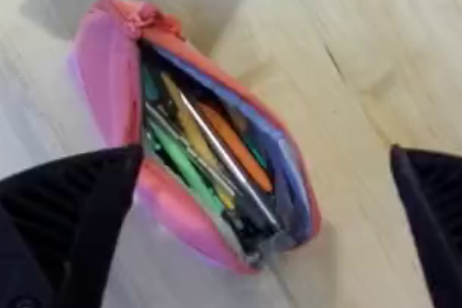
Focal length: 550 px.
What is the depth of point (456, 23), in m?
0.509
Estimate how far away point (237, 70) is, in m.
0.456
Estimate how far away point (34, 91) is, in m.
0.418
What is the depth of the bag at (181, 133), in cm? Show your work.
True size ≈ 21.7 cm
Opposite edges: (79, 31), (294, 246)
Size in pixels = sqrt((294 - 79)^2 + (246 - 31)^2) = 304 px
Depth = focal length * true size / size in pixels = 550 * 21.7 / 304 = 39.3 cm
